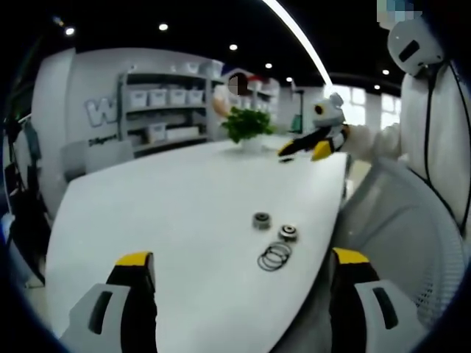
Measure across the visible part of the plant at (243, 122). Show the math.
True span ≈ 28.7 cm
Opposite edges: (225, 127), (269, 116)
Apparent span = sqrt((269 - 225)^2 + (127 - 116)^2) = 45 px
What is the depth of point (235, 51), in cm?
302.7
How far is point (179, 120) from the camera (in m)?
2.734
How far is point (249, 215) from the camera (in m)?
0.371
